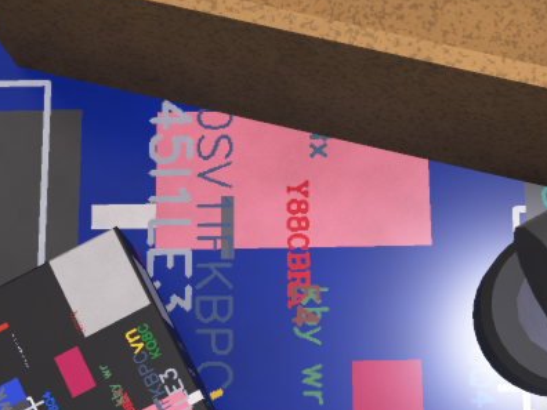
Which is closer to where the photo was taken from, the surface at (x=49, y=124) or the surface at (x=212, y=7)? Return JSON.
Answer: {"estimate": "surface at (x=212, y=7)"}
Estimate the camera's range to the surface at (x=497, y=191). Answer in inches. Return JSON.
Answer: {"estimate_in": 20.5}
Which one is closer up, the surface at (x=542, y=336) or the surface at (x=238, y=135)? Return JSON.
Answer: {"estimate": "surface at (x=542, y=336)"}
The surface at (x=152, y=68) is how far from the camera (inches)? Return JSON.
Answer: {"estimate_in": 19.5}
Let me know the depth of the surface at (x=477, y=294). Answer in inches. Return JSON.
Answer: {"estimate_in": 19.5}
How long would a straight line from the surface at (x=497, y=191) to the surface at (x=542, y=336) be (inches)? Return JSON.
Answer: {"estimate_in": 3.6}
